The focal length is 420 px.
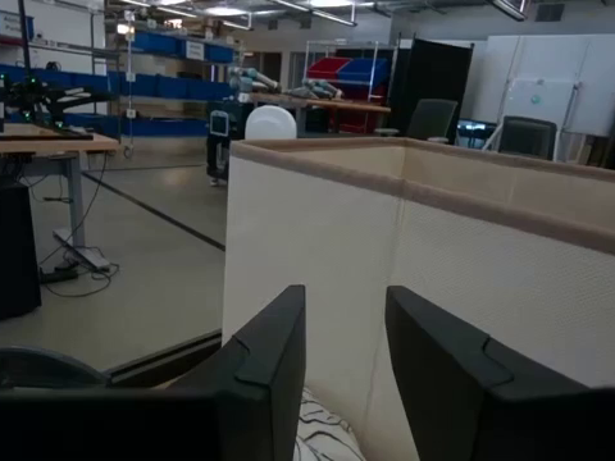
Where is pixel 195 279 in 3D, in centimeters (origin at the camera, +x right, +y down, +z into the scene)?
(-59.4, 26.2, 220.4)

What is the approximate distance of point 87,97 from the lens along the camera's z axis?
217.8 centimetres

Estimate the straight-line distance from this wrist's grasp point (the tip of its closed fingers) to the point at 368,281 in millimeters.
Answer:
128

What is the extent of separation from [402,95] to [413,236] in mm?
4160

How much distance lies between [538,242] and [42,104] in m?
2.504

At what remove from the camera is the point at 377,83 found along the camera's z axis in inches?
168.40

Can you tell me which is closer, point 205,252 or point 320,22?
point 205,252

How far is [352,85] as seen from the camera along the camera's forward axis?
435.0 centimetres

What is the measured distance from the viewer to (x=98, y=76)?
3754 millimetres

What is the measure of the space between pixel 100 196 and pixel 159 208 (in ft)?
1.778

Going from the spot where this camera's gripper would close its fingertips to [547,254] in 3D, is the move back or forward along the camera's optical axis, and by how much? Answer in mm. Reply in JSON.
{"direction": "forward", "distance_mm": 59}

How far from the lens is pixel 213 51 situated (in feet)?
13.849

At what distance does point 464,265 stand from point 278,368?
0.496ft

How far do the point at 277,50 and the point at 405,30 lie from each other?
4.843 feet

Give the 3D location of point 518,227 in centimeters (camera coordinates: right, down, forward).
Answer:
(9.0, -0.1, 17.5)

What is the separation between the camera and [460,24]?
4.429m

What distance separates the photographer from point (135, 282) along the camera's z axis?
2.120m

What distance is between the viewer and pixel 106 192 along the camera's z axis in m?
3.598

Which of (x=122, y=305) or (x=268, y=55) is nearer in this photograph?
(x=122, y=305)

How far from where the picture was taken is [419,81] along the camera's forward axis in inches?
159.59

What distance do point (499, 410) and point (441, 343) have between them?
0.018 m

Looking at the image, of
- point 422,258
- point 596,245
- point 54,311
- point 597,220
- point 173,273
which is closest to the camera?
point 596,245

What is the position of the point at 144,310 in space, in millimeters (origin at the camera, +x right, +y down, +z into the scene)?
(-737, 362, 1871)

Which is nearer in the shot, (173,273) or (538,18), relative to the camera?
(173,273)

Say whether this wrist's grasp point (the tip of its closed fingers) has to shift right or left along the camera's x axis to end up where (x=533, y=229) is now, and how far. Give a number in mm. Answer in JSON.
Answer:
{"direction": "right", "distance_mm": 83}

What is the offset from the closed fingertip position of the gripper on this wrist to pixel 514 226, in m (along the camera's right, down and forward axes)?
(0.077, -0.022, 0.067)

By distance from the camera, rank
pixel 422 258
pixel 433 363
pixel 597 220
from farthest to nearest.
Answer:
pixel 597 220 > pixel 422 258 > pixel 433 363
